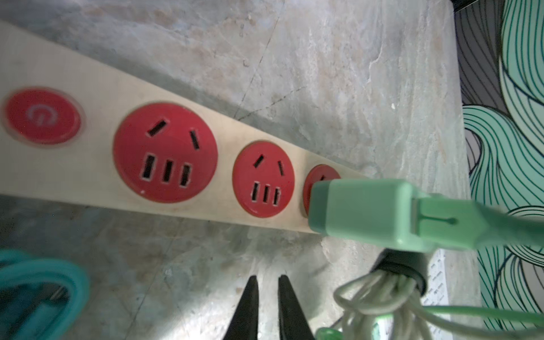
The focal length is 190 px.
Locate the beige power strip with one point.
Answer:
(88, 165)

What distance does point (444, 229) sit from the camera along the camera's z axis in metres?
0.069

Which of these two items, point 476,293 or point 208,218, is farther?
point 476,293

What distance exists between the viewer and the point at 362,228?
0.084 m

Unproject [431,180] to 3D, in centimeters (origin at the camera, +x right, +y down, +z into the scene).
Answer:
(26.0, 1.0, 30.2)

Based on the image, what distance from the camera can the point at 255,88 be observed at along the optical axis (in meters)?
0.136

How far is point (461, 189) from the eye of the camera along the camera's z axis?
1.252 ft

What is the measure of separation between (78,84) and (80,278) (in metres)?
0.066

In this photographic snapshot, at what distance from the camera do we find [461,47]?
0.451m

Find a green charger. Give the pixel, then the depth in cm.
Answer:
(362, 212), 8.6 cm

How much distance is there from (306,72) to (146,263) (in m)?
0.170

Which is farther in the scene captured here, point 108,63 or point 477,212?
point 108,63

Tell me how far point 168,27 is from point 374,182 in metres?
0.134

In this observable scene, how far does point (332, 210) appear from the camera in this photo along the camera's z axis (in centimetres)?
9.7

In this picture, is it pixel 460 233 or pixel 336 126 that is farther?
pixel 336 126

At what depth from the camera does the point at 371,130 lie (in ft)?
0.707

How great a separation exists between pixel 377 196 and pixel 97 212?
125 mm

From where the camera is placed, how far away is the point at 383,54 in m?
0.240

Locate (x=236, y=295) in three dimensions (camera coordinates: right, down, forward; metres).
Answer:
(-0.020, 0.071, 0.119)
